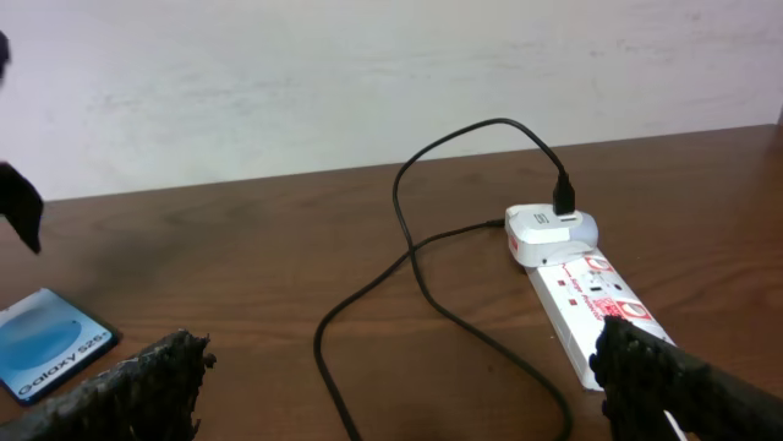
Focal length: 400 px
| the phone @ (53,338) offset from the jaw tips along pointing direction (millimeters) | 198 |
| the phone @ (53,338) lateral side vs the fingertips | left |
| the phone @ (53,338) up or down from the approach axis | down |
